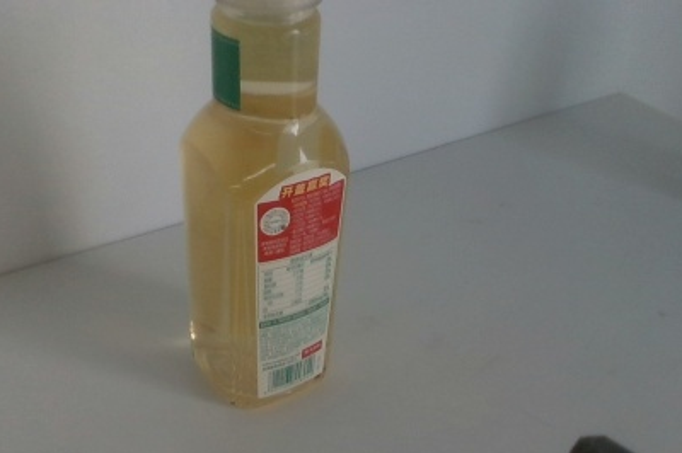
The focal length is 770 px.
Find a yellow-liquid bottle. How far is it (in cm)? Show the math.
Position in the image: (263, 145)
Edge pixels: (184, 206), (342, 197)
Span in the image = √((342 - 184)² + (206 - 197)²) = 158 px
Real span ≈ 6.5 cm
Depth = focal length × real span / span in the image = 770 × 6.5 / 158 = 31.7 cm
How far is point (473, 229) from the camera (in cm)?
51.3
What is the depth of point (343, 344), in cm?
41.8
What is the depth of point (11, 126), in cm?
40.5
